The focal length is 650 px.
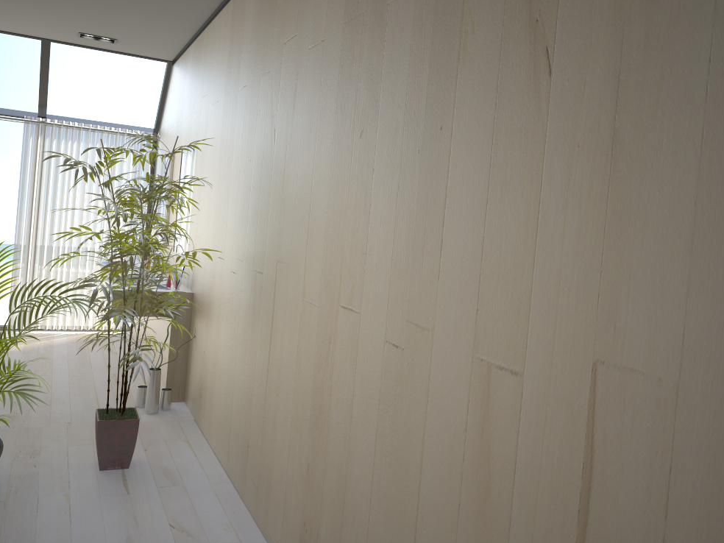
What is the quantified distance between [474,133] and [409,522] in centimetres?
103

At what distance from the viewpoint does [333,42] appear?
2434 mm

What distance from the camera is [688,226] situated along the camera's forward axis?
3.37 feet

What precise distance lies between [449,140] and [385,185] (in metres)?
0.36

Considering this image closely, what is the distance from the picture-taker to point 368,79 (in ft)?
7.01

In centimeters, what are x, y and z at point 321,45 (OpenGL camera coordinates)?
(-16, 90, -255)

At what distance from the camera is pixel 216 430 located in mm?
3747

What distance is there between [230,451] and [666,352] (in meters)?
2.78

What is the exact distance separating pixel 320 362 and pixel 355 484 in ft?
1.56

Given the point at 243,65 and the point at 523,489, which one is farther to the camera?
the point at 243,65

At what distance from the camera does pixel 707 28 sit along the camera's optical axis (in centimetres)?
100

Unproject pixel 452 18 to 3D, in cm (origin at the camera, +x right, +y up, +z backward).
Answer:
(24, 67, -168)

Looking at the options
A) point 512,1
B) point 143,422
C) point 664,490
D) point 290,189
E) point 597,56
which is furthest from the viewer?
point 143,422

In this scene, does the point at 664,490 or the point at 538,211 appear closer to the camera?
the point at 664,490

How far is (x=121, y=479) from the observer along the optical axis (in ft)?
10.8

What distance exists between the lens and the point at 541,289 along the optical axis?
1.33 metres

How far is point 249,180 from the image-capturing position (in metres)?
3.41

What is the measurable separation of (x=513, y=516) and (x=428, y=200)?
80cm

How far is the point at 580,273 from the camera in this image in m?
1.24

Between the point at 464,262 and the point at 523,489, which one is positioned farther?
the point at 464,262

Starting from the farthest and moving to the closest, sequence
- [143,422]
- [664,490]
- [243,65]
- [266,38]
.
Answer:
1. [143,422]
2. [243,65]
3. [266,38]
4. [664,490]

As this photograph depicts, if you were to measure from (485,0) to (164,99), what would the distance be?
5.56 m

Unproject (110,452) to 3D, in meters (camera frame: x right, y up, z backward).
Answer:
(-1.28, -0.91, -3.37)
